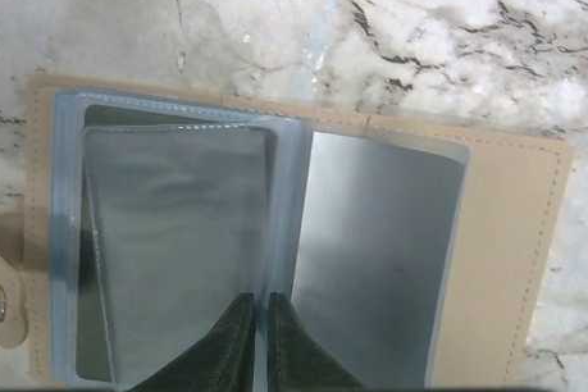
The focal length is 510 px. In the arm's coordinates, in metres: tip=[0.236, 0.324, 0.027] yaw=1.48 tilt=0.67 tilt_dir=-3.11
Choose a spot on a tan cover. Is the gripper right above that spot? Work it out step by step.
Tan cover: pixel (518, 173)
Where the gripper would land: (269, 293)
Gap right in the image ≈ 0.074 m
Gap up in the image ≈ 0.038 m
Image right, in the arm's axes = (cos(yaw), sin(yaw)) = (cos(1.48), sin(1.48)) = (0.091, 0.996)
Image up, in the arm's axes = (-sin(yaw), cos(yaw)) = (-0.996, 0.091)
Move = gap right × image right + gap up × image up = 0.074 × (0.091, 0.996) + 0.038 × (-0.996, 0.091) = (-0.031, 0.077) m
New position = tip + move = (0.236, 0.324) + (-0.031, 0.077) = (0.205, 0.401) m
Distance to move = √((-0.031)² + 0.077²) = 0.083 m
Lined up (within 0.02 m)? 0.083 ≥ 0.02, so no
